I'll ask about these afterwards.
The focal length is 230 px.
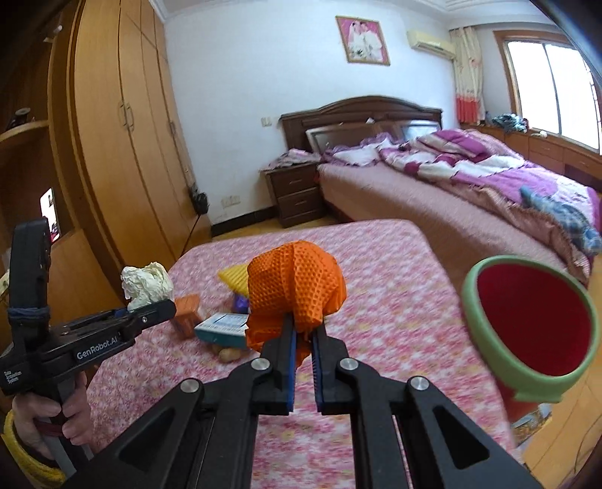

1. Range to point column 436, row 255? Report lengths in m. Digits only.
0.79
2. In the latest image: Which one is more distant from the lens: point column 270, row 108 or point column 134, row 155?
point column 270, row 108
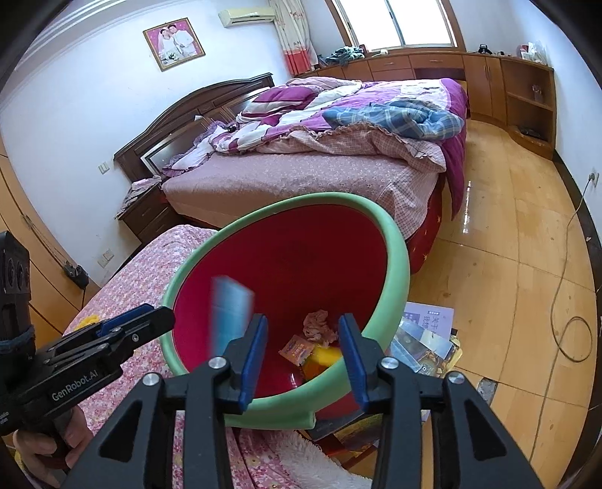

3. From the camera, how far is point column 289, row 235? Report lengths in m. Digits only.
0.30
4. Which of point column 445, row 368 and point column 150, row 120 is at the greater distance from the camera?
point column 150, row 120
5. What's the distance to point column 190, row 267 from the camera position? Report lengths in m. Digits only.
0.26
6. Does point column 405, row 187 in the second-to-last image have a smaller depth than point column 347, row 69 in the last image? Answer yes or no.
yes
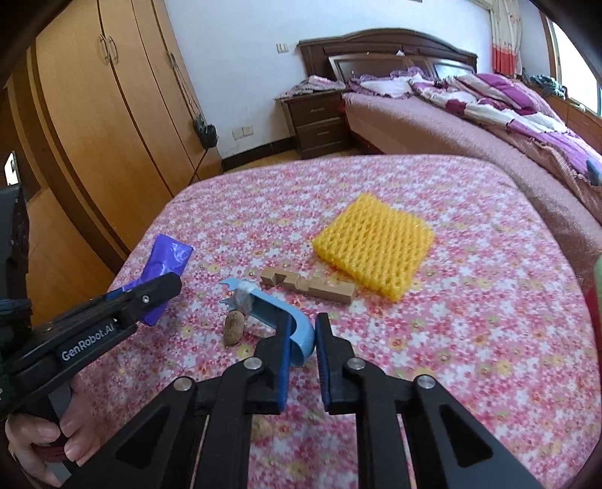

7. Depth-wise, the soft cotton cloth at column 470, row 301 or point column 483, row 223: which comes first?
soft cotton cloth at column 470, row 301
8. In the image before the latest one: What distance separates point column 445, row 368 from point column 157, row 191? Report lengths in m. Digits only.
2.04
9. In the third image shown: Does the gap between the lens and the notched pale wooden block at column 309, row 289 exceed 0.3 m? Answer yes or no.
no
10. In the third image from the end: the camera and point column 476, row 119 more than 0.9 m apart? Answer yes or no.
yes
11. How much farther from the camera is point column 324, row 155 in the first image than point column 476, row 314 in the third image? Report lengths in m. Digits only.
1.79
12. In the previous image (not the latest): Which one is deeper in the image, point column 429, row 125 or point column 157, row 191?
point column 157, row 191
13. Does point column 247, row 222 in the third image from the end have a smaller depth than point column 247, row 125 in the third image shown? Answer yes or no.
no
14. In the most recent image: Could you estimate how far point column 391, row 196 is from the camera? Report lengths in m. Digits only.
0.23
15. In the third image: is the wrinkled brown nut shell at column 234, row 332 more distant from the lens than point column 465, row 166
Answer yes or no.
no
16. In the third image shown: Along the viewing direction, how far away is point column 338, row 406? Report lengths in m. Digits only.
0.06
